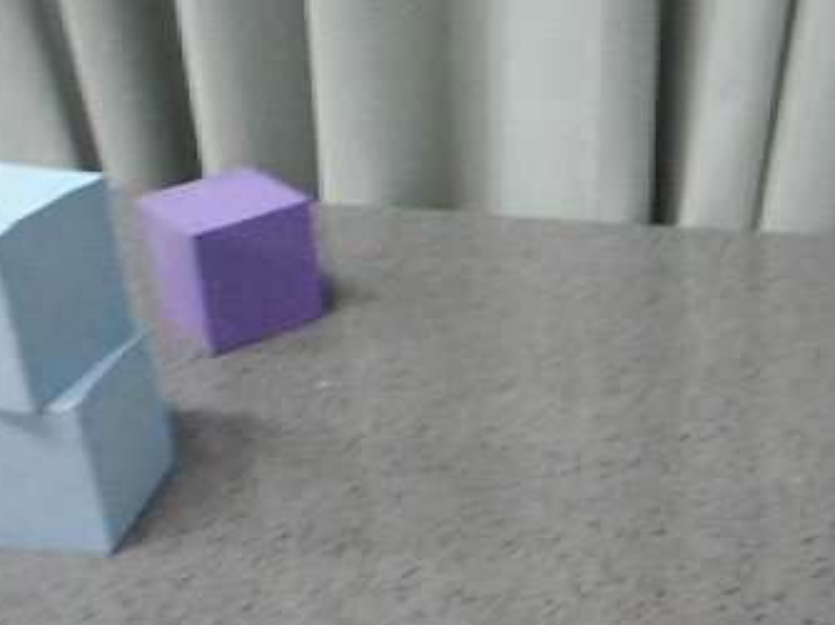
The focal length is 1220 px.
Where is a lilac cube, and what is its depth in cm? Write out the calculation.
Pixel: (233, 250)
Endpoints: (216, 176), (253, 339)
Size in the image = √((253 − 216)² + (339 − 176)²) = 167 px
True size ≈ 8.0 cm
Distance from the camera = focal length × true size ÷ size in the image = 1220 × 8.0 ÷ 167 = 58.4 cm
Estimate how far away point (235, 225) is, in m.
0.54
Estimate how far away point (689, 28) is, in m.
0.63
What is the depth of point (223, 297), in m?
0.55
